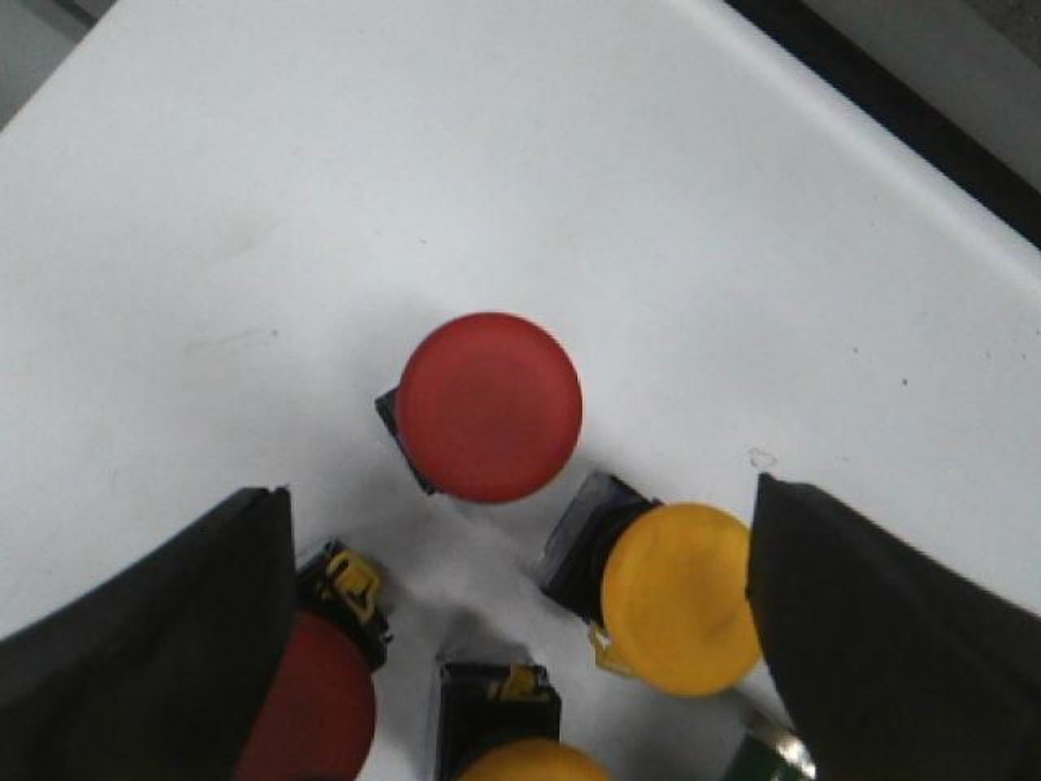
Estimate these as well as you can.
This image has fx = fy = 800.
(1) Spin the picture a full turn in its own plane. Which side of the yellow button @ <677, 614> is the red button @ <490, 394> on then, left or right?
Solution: Left
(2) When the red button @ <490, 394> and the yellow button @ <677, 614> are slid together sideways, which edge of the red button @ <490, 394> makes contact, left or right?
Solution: Right
